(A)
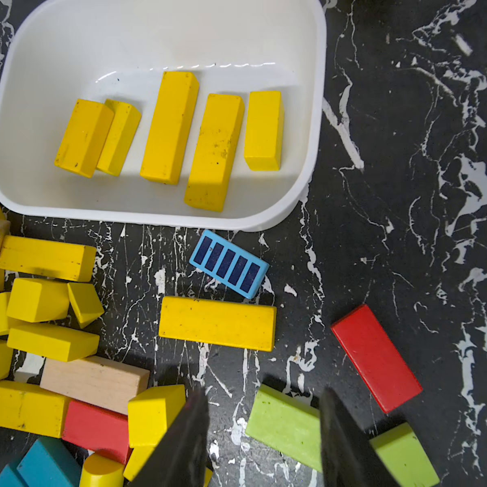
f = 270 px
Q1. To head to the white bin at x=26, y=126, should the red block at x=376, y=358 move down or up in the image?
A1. up

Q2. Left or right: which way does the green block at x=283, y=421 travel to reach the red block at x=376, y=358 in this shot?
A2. right

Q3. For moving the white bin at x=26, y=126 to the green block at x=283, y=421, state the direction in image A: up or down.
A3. down

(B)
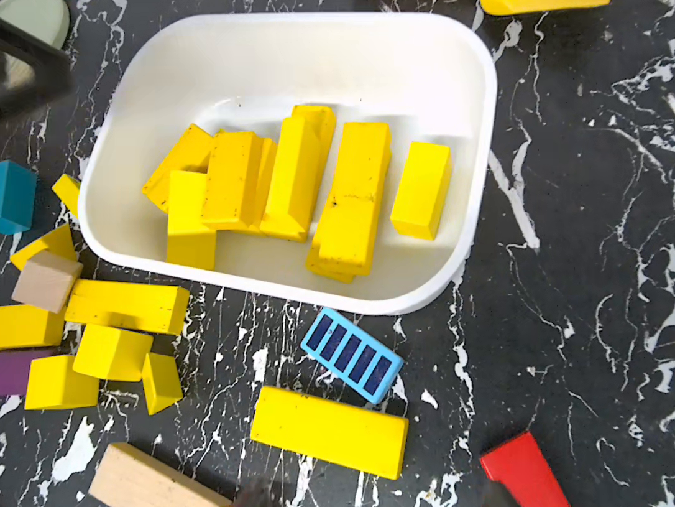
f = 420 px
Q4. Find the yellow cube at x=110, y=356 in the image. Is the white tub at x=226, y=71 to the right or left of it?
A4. right

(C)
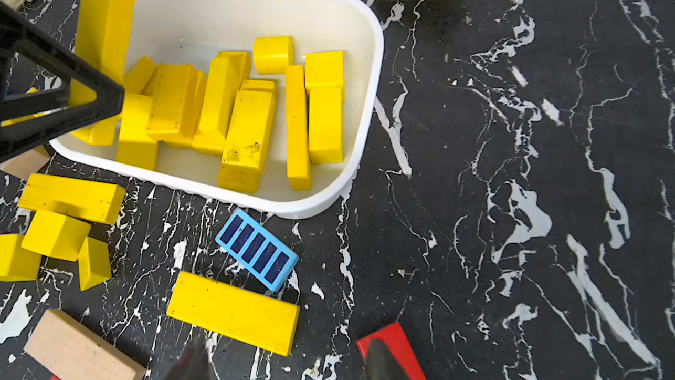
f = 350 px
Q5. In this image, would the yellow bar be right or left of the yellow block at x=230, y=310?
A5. left

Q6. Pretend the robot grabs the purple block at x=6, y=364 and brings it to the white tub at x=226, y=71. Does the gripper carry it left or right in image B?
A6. right

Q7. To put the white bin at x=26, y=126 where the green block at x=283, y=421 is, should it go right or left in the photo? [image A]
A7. right

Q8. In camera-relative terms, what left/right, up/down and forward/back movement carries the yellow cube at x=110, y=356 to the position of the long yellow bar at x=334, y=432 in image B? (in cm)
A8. right: 14.6 centimeters, down: 3.4 centimeters, back: 2.9 centimeters

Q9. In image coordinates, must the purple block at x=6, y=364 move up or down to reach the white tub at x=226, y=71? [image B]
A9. up

